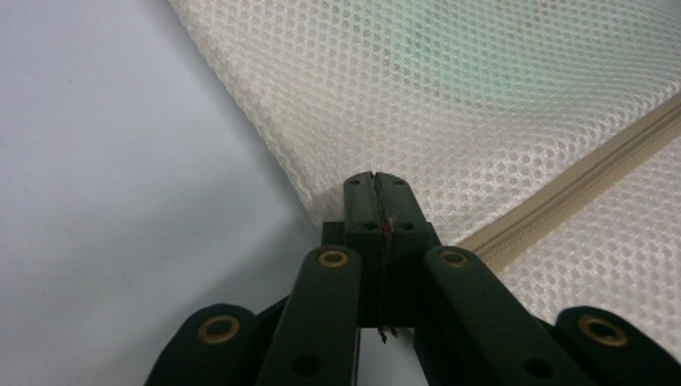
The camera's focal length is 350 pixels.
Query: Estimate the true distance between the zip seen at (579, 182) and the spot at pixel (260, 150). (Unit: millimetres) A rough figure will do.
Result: 107
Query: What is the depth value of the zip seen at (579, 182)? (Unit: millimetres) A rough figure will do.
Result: 115
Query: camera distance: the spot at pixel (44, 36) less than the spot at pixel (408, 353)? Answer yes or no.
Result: no
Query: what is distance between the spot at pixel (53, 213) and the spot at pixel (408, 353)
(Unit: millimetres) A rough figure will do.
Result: 108
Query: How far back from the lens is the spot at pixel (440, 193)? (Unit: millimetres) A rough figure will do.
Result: 103
